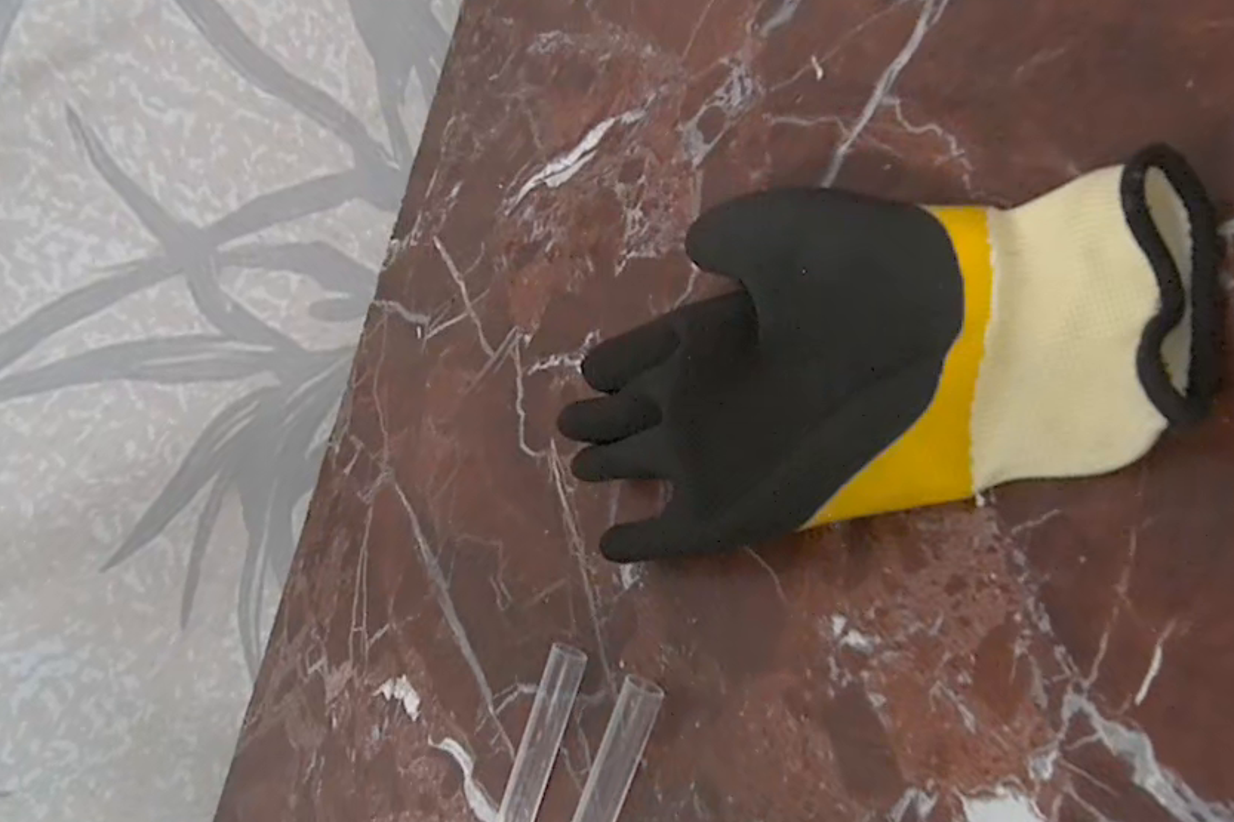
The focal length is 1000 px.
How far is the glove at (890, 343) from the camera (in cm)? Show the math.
Physical span ≈ 9.4 cm
Edge pixels: (861, 196), (923, 504)
Apparent span = √((923 − 861)² + (504 − 196)²) = 314 px
Depth = focal length × physical span ÷ apparent span = 1000 × 9.4 ÷ 314 = 29.9 cm
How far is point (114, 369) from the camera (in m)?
0.702
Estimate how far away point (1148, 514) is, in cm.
24.7
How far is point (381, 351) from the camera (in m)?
0.677
